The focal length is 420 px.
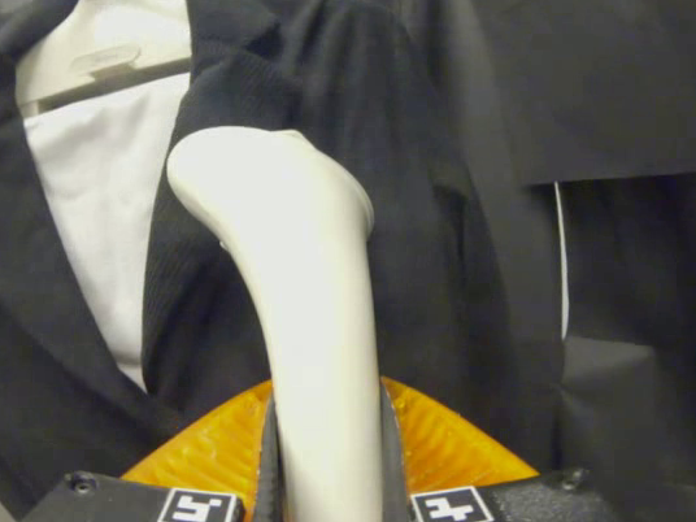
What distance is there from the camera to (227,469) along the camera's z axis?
8.9 cm

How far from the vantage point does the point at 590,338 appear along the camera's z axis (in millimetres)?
774

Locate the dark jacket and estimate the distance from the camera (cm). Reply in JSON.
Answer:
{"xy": [323, 79], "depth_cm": 21.7}

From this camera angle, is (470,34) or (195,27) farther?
(470,34)

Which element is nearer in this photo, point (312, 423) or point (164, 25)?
point (312, 423)

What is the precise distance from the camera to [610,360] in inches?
27.97

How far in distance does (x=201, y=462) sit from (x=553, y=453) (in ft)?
3.365

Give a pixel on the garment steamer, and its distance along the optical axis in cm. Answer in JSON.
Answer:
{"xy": [299, 261], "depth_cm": 12.8}

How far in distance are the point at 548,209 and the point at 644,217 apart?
19.5 cm

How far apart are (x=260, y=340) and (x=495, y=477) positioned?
0.509 ft

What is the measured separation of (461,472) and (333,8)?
29.4 cm

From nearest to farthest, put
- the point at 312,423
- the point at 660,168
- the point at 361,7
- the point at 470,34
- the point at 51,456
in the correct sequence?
the point at 312,423
the point at 51,456
the point at 361,7
the point at 660,168
the point at 470,34

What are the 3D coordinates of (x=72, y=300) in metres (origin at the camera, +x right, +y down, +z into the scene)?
(-0.135, 0.027, 0.173)

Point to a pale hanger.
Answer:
[103, 43]

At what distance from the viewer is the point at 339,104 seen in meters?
0.220

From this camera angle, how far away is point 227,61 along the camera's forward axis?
0.190 meters

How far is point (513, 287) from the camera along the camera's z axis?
30.11 inches

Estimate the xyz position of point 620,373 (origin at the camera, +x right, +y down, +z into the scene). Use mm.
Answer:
(551, 281, 691)

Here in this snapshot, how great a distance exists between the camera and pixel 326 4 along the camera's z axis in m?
0.232

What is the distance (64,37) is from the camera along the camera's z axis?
0.629 ft
